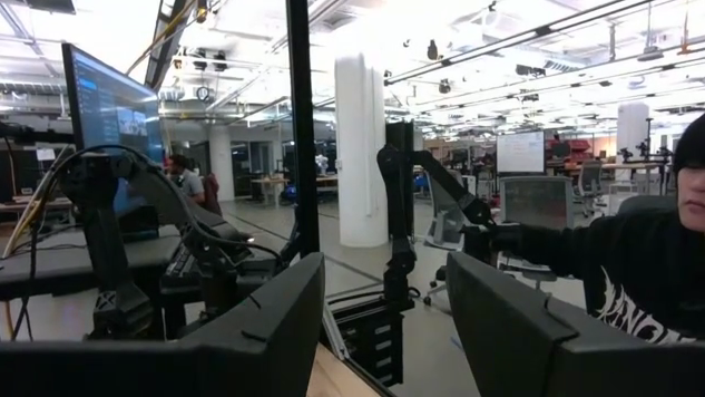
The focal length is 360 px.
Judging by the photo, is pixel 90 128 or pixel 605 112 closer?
pixel 90 128

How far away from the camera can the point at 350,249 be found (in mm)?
4689

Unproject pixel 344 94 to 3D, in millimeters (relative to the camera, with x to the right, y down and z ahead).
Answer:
(-94, -1261, 4391)

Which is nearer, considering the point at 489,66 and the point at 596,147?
the point at 596,147

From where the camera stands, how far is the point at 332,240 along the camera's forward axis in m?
5.018

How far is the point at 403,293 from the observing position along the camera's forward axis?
0.908 metres

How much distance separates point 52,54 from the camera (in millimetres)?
4456

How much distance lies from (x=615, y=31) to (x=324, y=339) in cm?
557.8

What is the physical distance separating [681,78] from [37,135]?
6.402 metres

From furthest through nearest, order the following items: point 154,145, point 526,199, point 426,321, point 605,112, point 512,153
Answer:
point 605,112 > point 512,153 > point 426,321 > point 526,199 > point 154,145

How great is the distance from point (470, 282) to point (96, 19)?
18.287ft

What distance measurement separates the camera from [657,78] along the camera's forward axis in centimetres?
464.6

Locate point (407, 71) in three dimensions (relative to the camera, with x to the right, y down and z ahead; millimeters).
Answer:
(804, -1861, 5322)

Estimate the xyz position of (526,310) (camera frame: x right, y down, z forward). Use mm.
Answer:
(34, 22, 69)

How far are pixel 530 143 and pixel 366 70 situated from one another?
1.996 metres

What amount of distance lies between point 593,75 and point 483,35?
5.322 feet

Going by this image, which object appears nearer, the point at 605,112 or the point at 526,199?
the point at 526,199

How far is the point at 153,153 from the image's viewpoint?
4.529 ft

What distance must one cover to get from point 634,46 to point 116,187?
5963mm

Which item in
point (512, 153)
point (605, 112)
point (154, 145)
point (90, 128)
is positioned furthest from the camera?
point (605, 112)

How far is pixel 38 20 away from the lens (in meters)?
4.186

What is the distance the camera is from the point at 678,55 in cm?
427.3

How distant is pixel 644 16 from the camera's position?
444.5 centimetres
